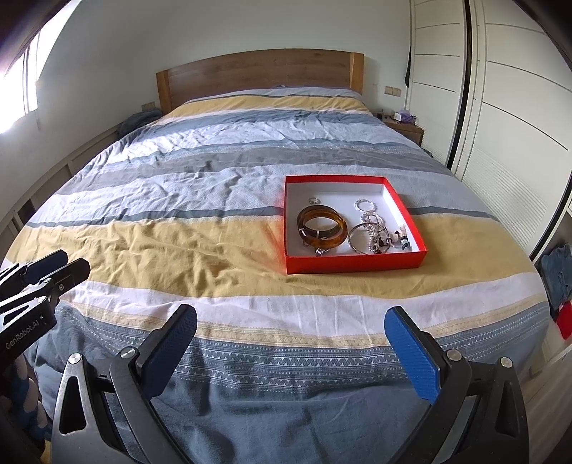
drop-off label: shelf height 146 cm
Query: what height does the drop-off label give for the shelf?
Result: 146 cm
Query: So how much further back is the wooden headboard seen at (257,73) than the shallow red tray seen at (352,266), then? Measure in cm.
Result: about 114.9 cm
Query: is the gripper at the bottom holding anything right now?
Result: no, nothing between its jaws
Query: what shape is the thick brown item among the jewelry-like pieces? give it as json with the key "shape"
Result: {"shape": "ring"}
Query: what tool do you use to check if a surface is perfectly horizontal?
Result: a spirit level
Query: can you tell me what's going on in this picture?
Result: a black gripper reaches over a bed in a bedroom, where an open container of bangles and other metallic bits sits on the covers.
